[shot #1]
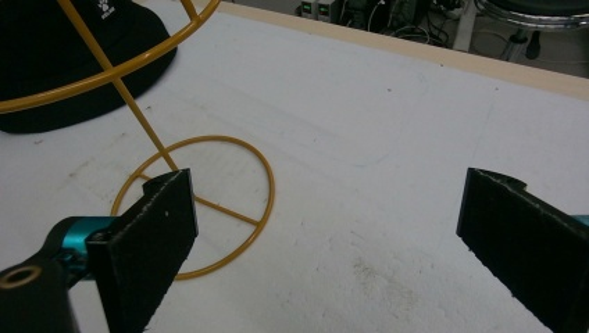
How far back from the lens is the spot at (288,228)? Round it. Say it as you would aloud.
twenty-six centimetres

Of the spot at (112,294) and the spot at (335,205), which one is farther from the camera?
the spot at (335,205)

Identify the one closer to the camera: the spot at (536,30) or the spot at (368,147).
the spot at (368,147)

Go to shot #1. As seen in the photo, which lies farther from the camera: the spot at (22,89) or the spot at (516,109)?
the spot at (22,89)

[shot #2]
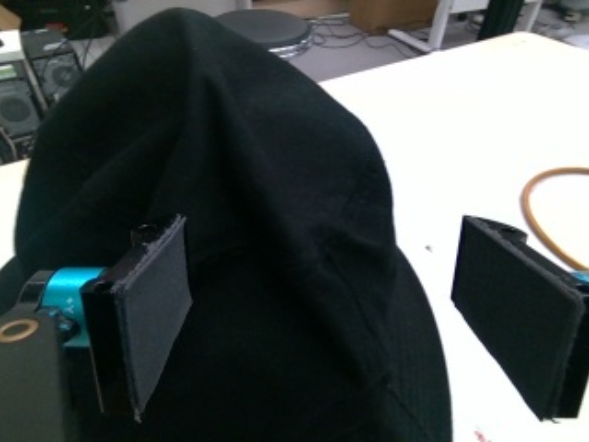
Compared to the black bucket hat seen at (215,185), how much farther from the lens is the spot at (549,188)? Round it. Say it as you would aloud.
twenty-five centimetres

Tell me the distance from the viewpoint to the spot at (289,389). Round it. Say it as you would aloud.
thirteen centimetres

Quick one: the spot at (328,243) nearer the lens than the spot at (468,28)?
yes

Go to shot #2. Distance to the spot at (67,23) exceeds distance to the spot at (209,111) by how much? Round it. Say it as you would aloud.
two hundred seven centimetres

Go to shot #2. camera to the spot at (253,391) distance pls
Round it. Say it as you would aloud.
fourteen centimetres

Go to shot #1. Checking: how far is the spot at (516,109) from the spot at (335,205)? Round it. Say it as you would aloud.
twenty-three centimetres

